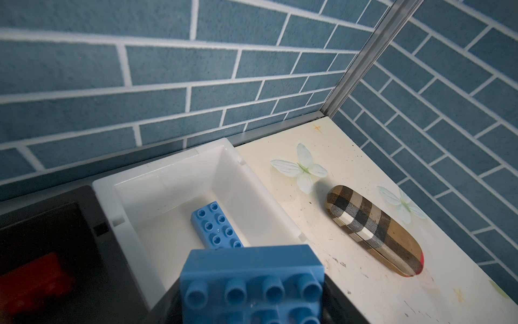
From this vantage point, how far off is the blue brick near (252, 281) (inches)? Around 2.7 in
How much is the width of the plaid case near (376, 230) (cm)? Around 6.1 cm
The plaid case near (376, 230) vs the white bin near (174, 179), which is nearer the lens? The white bin
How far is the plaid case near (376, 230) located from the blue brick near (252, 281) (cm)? Around 26.6 cm
